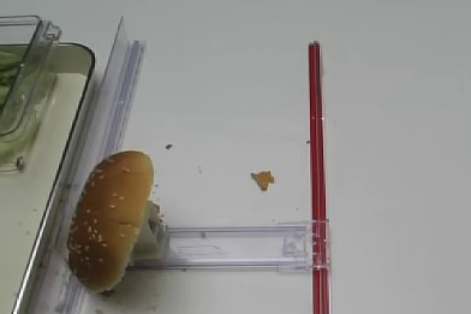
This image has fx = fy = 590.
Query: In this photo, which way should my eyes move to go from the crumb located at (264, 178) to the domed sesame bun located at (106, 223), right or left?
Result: left
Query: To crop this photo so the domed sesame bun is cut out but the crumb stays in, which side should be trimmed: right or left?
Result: left
